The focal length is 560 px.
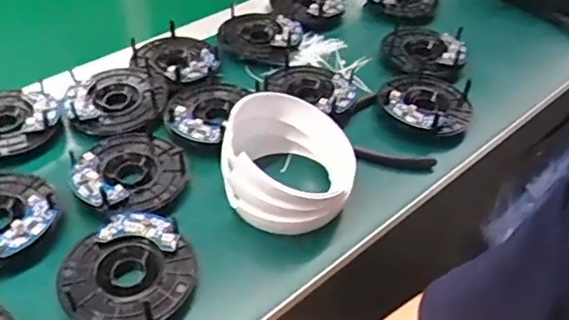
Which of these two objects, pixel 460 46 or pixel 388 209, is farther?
pixel 460 46

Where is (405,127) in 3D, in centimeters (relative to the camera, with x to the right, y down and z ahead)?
(12.9, -3.5, 59.9)

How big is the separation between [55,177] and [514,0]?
73.6 cm

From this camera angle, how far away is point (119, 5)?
1.266 metres

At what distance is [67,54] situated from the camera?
132.8 centimetres

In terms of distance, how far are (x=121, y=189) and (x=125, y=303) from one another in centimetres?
10.9

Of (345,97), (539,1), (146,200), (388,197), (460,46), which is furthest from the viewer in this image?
(539,1)

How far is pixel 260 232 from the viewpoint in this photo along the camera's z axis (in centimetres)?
49.7

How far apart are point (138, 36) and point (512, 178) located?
36.95 inches

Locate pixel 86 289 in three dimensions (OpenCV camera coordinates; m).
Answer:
(-0.150, 0.098, 0.427)

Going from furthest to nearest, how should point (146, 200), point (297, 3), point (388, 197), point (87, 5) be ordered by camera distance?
point (87, 5) → point (297, 3) → point (388, 197) → point (146, 200)

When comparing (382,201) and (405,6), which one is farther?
(405,6)

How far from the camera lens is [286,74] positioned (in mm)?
657

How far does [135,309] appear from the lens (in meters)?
0.416

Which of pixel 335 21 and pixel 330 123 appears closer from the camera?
pixel 330 123

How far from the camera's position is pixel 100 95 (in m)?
0.593

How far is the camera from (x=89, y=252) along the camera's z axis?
1.488ft

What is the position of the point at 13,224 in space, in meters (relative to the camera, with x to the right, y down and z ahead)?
(-0.219, 0.052, 0.455)

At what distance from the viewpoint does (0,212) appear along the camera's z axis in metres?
0.490

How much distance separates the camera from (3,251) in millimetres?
436

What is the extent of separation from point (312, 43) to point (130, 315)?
1.460 ft

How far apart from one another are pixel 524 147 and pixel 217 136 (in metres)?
0.581

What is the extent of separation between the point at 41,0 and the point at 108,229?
3.086 ft
